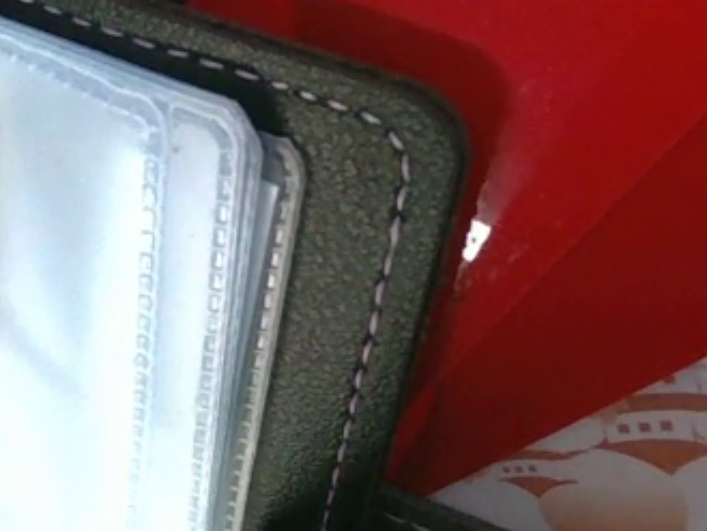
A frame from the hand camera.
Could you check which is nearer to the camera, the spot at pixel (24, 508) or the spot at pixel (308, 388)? the spot at pixel (308, 388)
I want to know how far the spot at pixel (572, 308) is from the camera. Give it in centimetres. ~7.4 centimeters
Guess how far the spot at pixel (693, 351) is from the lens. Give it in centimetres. ~7.2 centimeters
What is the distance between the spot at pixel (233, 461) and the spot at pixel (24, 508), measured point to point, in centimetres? ~3.1 centimeters
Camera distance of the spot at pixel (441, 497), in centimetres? ~9.0 centimeters
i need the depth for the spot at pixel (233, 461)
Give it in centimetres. ~8.8 centimeters
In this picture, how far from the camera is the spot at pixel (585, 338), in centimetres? ~7.5 centimeters
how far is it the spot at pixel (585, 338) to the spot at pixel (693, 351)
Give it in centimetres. ~0.8 centimeters
